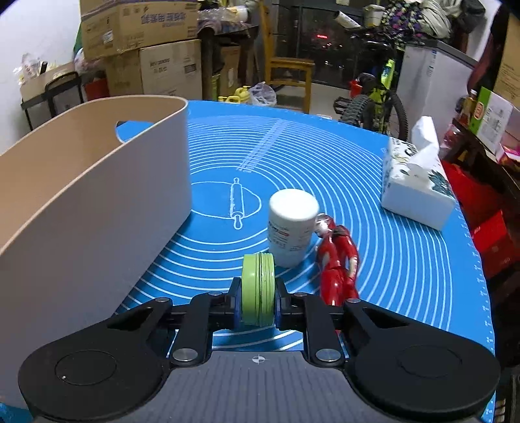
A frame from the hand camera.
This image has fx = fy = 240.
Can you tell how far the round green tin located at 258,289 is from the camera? 122 millimetres
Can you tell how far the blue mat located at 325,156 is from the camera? 348 millimetres
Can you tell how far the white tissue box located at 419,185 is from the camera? 225 millimetres
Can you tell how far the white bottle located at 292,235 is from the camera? 175 millimetres
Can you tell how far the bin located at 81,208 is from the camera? 101 millimetres
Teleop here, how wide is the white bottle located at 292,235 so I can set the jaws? 34 millimetres
